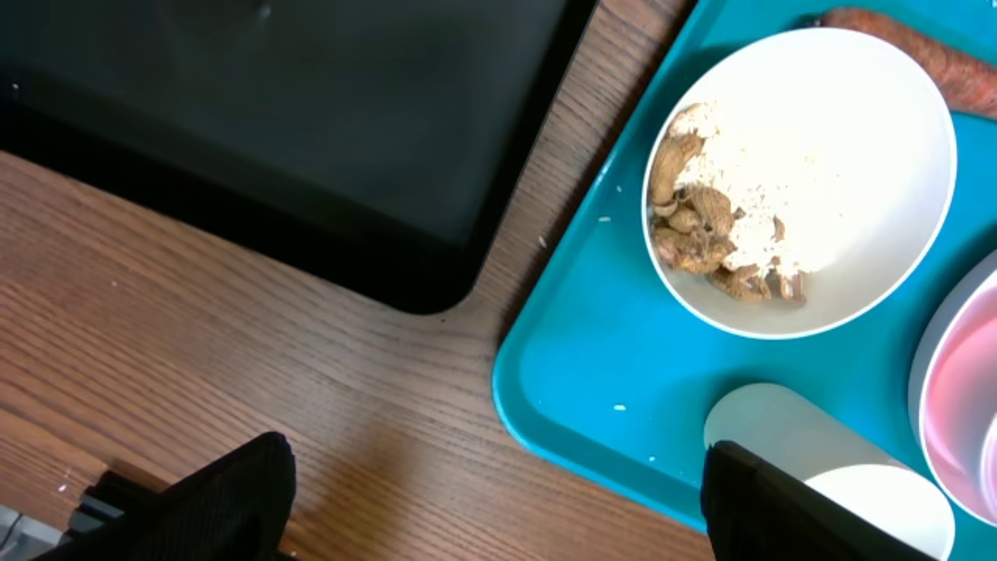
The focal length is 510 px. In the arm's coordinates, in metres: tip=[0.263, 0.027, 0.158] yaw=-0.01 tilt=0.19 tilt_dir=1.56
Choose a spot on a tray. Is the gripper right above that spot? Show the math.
Tray: pixel (617, 368)
Going straight down, the gripper lands at: (497, 262)
Offset right in the picture ≈ 0.064 m
Offset up in the picture ≈ -0.055 m
Picture right, in the arm's axes = (cos(yaw), sin(yaw)) = (cos(-0.01), sin(-0.01)) = (1.000, -0.010)
Picture up, in the arm's axes = (-sin(yaw), cos(yaw)) = (0.010, 1.000)
Move = offset right × picture right + offset up × picture up = 0.064 × (1.000, -0.010) + (-0.055) × (0.010, 1.000) = (0.063, -0.056) m
Goal = tip + move = (0.263, 0.027) + (0.063, -0.056) = (0.326, -0.029) m
Length of the move = √(0.063² + (-0.056)²) = 0.084 m
Lined up (within 0.02 m)? 0.084 ≥ 0.02, so no
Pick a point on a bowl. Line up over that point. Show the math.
Bowl: pixel (826, 86)
Going straight down, the gripper lands at: (497, 262)
Offset right in the picture ≈ 0.130 m
Offset up in the picture ≈ 0.082 m
Picture right, in the arm's axes = (cos(yaw), sin(yaw)) = (cos(-0.01), sin(-0.01)) = (1.000, -0.010)
Picture up, in the arm's axes = (-sin(yaw), cos(yaw)) = (0.010, 1.000)
Move = offset right × picture right + offset up × picture up = 0.130 × (1.000, -0.010) + 0.082 × (0.010, 1.000) = (0.131, 0.081) m
Goal = tip + move = (0.263, 0.027) + (0.131, 0.081) = (0.394, 0.108) m
Length of the move = √(0.131² + 0.081²) = 0.154 m
Lined up already (within 0.02 m)? 0.154 ≥ 0.02, so no
